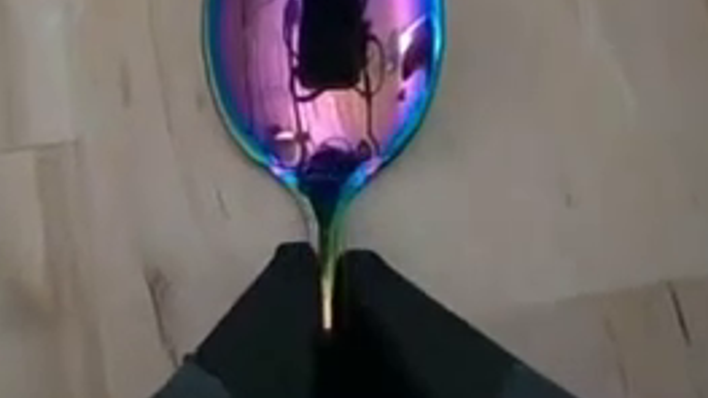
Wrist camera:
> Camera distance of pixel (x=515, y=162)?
11.4 centimetres
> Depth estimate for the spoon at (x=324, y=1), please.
10.5 centimetres
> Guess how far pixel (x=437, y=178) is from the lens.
11.2 centimetres
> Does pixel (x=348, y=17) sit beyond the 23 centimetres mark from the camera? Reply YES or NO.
NO
